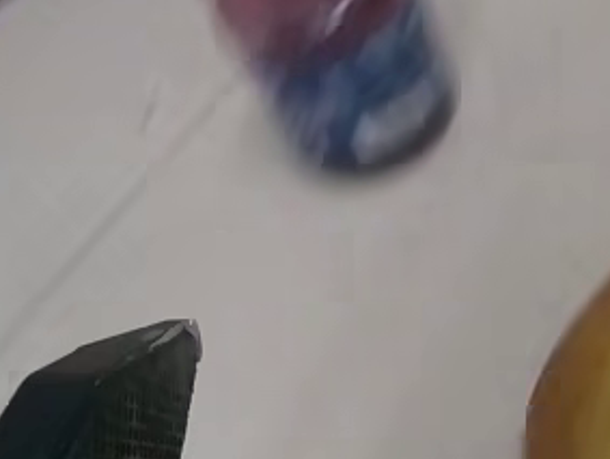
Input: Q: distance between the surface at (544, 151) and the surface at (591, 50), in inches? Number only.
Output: 1.8
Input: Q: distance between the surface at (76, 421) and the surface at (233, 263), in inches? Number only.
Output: 8.1
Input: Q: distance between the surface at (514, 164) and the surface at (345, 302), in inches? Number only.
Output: 2.6
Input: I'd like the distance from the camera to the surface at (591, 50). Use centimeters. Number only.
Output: 27.8
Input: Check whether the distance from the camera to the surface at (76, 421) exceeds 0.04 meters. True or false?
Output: True
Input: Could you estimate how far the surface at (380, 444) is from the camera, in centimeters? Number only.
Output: 21.9
